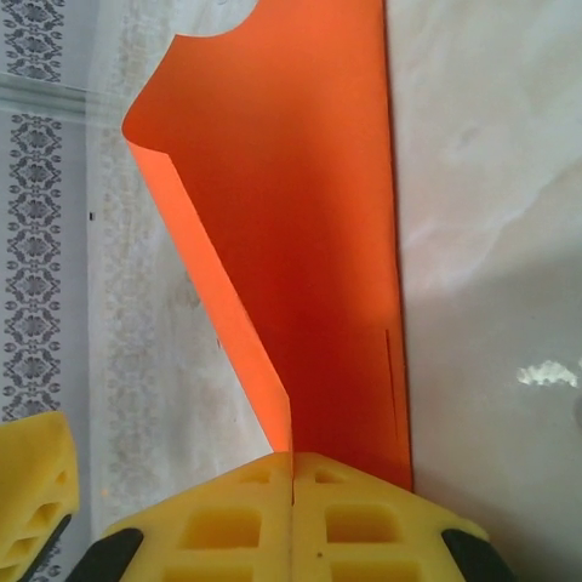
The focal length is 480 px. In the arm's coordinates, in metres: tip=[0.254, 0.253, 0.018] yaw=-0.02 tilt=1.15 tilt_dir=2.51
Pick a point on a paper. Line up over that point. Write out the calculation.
Paper: at (304, 243)
Spot straight below the gripper: (353, 467)
Offset right in the image ≈ 0.001 m
Offset up in the image ≈ 0.046 m
Image right, in the arm's axes = (cos(yaw), sin(yaw)) = (cos(-0.02), sin(-0.02)) = (1.000, -0.020)
Image up, in the arm's axes = (-sin(yaw), cos(yaw)) = (0.020, 1.000)
Move = offset right * image right + offset up * image up = 0.001 * (1.000, -0.020) + 0.046 * (0.020, 1.000) = (0.002, 0.046) m
Goal = tip + move = (0.254, 0.253) + (0.002, 0.046) = (0.256, 0.299) m
Distance to move = sqrt(0.002^2 + 0.046^2) = 0.046 m
Lined up before the move (within 0.02 m)? 0.046 >= 0.02, so no
